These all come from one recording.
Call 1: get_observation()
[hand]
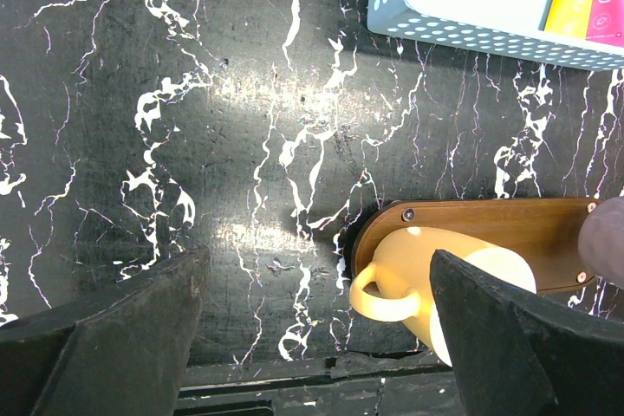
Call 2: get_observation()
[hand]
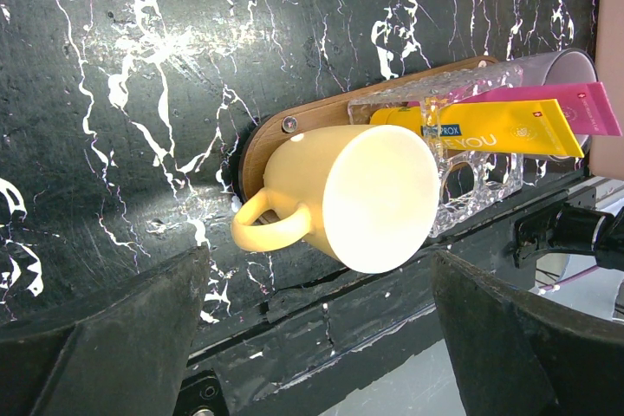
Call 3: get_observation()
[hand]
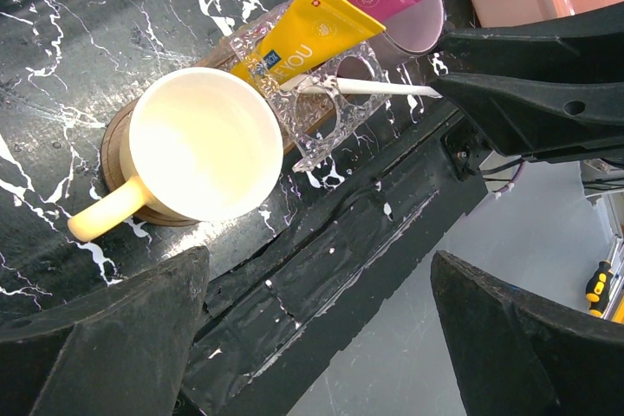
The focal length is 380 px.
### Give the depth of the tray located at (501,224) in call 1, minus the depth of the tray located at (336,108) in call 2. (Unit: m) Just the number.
0.062

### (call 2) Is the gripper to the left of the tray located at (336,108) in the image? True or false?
true

